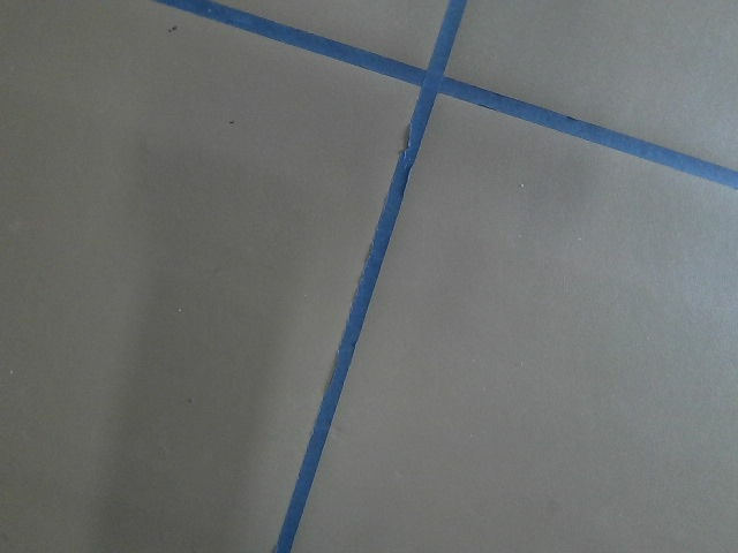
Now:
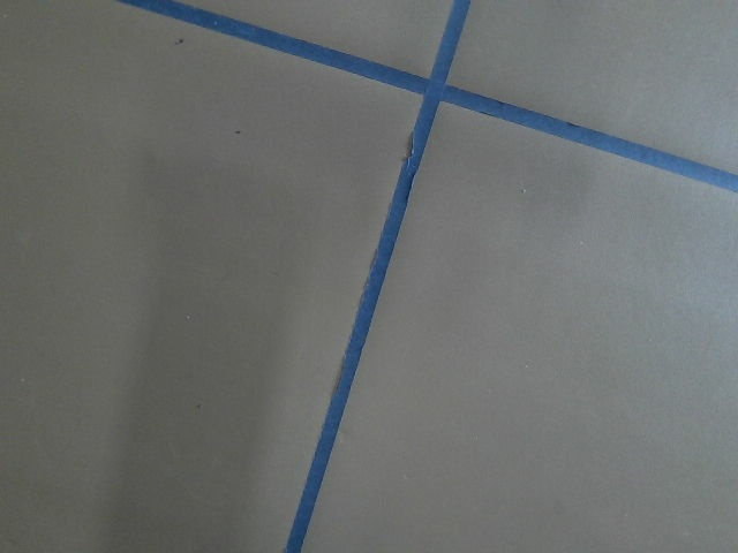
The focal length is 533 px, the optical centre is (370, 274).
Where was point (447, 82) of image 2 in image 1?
[446, 73]
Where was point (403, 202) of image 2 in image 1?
[398, 195]
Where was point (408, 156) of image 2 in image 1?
[405, 148]
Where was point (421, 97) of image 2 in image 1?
[418, 88]
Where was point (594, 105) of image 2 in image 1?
[594, 99]
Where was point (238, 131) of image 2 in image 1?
[231, 122]
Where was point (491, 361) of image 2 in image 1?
[487, 358]
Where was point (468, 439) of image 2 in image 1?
[462, 437]
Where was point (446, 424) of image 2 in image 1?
[440, 421]
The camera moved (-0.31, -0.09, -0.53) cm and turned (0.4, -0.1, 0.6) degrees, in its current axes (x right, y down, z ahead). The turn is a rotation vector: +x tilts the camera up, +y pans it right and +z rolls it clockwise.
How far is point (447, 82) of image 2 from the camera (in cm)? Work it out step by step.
Match in image 1: (446, 73)
Lens distortion: small
Without the rotation = (446, 73) rotated by (-0.4, 0.1, -0.6) degrees = (445, 76)
Shift in y = 76 − 82 = -6 px, too small to triangulate
Estimated depth ≈ 33.2 cm
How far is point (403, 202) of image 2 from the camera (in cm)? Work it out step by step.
Match in image 1: (398, 195)
Lens distortion: small
Without the rotation = (398, 195) rotated by (-0.4, 0.1, -0.6) degrees = (398, 198)
Shift in x = 398 − 403 = -5 px, too small to triangulate
Estimated depth ≈ 33.8 cm
